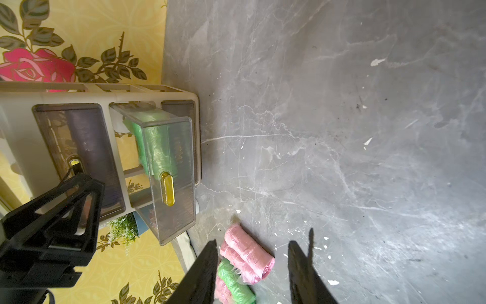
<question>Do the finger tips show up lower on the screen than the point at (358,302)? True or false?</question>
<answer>False</answer>
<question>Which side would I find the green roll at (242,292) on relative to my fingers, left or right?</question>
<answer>Left</answer>
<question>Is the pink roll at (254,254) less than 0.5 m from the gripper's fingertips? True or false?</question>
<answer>True</answer>
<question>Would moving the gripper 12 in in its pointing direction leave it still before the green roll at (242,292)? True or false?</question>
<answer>False</answer>
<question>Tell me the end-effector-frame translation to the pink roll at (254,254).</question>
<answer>0.009 m right, 0.202 m down, 0.136 m forward</answer>
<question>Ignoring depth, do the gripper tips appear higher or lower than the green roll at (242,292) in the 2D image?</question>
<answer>Higher</answer>
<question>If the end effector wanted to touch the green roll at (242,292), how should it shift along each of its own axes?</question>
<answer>0.016 m left, 0.337 m down, 0.145 m forward</answer>
